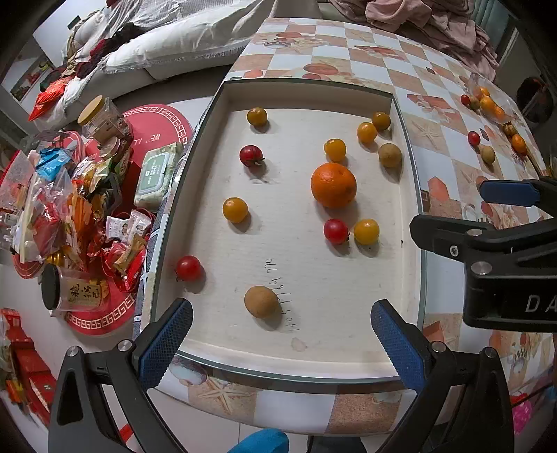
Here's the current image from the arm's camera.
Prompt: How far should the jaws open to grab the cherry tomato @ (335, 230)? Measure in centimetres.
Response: 2.0 cm.

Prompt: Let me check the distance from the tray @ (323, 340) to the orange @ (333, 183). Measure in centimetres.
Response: 12.5 cm.

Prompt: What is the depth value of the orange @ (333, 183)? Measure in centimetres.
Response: 15.7 cm.

